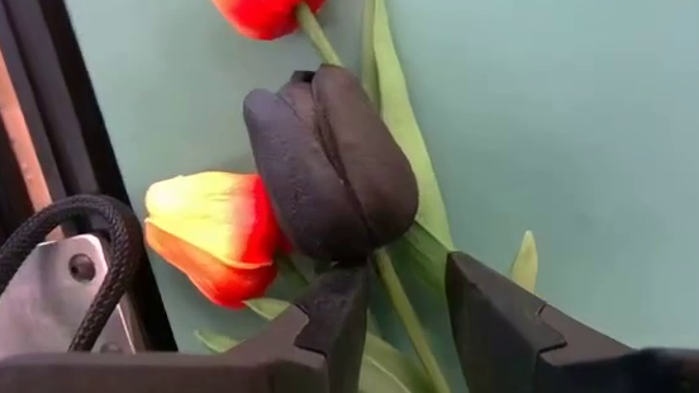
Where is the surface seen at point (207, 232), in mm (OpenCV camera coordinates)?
(-34, 9, 100)

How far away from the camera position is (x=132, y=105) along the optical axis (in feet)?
0.441

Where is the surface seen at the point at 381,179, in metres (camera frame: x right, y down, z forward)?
(0.007, -0.004, 0.085)

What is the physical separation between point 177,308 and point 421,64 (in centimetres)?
10.5

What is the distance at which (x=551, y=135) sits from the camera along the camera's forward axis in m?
0.109

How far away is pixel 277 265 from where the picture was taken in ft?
0.357

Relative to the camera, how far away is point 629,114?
4.05 inches

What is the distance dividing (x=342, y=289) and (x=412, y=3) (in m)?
0.080

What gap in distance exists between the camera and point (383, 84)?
0.361 ft

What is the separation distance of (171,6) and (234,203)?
73mm

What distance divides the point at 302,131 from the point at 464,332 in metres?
0.056

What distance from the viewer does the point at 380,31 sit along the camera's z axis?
0.110 m

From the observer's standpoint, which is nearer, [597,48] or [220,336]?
[597,48]

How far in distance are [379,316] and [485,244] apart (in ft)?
0.122

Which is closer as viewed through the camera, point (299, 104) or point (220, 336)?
point (299, 104)

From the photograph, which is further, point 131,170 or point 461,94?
point 131,170

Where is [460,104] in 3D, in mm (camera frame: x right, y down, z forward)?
(31, -26, 113)

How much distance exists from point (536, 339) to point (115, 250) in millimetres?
111

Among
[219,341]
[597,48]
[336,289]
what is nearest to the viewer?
[336,289]

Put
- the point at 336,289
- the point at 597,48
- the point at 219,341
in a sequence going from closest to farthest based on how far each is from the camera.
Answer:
1. the point at 336,289
2. the point at 597,48
3. the point at 219,341

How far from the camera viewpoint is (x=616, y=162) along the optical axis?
0.106 meters

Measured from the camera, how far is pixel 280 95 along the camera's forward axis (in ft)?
0.306

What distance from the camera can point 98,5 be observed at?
0.134 metres
